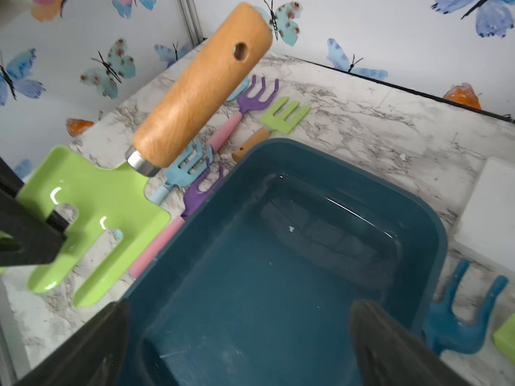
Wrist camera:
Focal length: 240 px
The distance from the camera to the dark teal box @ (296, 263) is 31.8cm.
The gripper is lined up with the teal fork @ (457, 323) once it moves 23.5cm to the right and 15.2cm down.
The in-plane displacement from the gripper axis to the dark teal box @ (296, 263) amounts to 8.2cm to the right and 14.7cm down.
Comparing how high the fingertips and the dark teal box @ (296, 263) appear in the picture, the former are lower.
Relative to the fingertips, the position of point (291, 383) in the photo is lower.
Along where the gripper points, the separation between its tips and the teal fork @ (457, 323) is 10.3cm.
